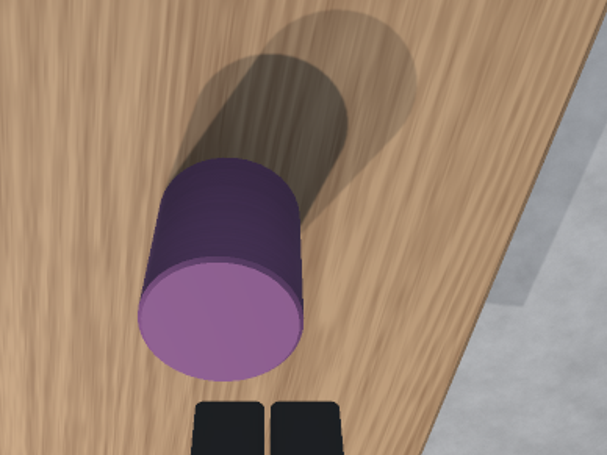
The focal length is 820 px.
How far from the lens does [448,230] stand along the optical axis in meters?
0.229

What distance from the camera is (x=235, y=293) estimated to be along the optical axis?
182 mm

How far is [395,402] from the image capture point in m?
0.268

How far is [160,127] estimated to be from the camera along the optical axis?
0.208m

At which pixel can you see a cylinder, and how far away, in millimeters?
(224, 272), 179 millimeters

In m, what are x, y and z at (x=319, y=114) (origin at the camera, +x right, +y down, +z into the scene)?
(0.004, -0.028, 0.208)

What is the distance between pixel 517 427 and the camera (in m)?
1.370

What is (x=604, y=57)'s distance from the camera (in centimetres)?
99.8

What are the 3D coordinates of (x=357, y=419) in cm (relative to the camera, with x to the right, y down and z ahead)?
(1.8, 6.4, 27.2)

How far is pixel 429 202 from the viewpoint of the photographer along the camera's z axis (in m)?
0.223

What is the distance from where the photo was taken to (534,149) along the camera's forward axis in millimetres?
215
